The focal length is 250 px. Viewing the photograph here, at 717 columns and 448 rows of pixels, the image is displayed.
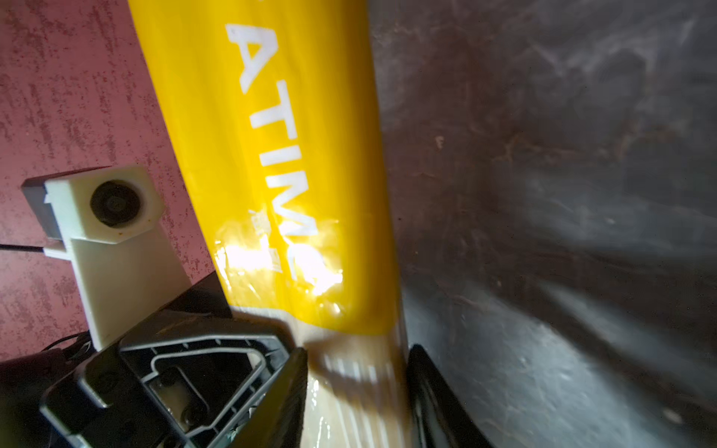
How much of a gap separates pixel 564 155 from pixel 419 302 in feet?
0.32

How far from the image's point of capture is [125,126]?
1.630 ft

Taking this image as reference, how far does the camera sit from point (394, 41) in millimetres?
139

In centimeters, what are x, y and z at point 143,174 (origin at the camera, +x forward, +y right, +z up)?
(13.4, -11.2, 2.1)

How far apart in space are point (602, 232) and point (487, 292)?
0.156ft

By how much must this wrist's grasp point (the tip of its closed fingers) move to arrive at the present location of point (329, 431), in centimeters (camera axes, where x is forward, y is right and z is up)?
(0.2, -0.8, -2.6)

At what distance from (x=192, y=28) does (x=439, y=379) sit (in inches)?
4.60

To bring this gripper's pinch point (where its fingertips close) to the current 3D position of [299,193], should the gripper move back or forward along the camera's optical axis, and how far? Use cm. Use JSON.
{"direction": "back", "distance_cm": 2.3}

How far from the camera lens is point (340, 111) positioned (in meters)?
0.06

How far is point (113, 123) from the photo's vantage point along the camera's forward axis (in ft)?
1.59

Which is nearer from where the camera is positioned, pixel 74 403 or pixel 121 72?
pixel 74 403

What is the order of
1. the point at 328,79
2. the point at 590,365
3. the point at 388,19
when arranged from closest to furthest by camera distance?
the point at 328,79 < the point at 590,365 < the point at 388,19

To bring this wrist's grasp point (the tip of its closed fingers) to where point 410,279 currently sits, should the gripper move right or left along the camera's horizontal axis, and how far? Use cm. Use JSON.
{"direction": "right", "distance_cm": 3.5}

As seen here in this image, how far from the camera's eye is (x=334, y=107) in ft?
0.20

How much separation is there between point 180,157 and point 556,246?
0.14 meters

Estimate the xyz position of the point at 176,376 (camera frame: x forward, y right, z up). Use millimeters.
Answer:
(119, -84, -70)

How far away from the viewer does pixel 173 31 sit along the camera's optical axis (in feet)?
0.23

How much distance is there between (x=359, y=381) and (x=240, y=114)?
0.09 metres

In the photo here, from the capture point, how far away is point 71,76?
0.44m

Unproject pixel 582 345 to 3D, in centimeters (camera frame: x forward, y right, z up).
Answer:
(8.6, 7.9, -4.1)

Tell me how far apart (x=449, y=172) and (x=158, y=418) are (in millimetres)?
178

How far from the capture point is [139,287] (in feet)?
0.44

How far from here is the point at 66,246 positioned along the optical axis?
11.4cm

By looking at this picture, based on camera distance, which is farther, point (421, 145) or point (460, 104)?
point (421, 145)

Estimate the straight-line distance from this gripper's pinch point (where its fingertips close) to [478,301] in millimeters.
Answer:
65

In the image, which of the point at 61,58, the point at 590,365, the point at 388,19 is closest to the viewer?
the point at 590,365

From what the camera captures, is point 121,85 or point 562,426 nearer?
point 562,426
